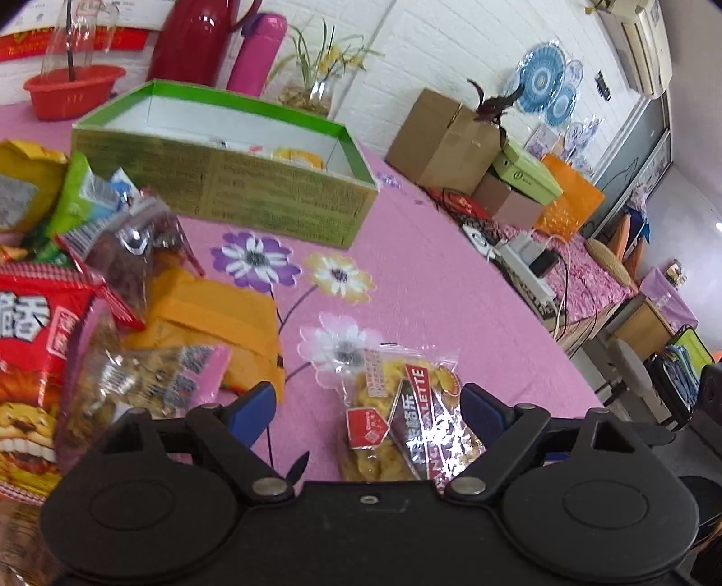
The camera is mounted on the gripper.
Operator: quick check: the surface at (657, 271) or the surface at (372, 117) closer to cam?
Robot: The surface at (372, 117)
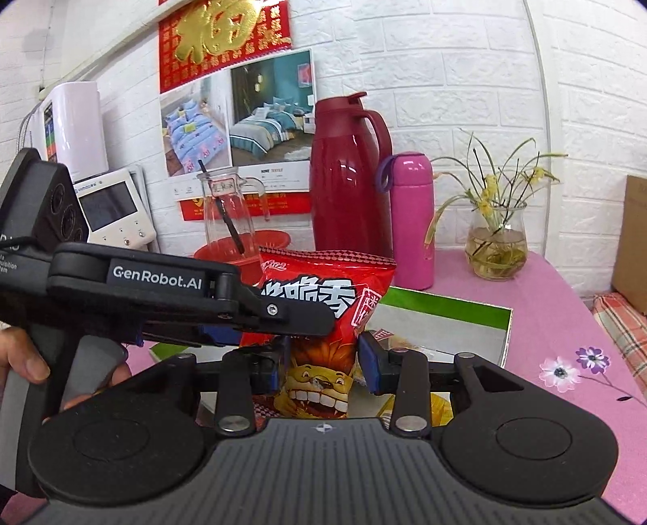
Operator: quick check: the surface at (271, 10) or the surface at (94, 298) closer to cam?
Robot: The surface at (94, 298)
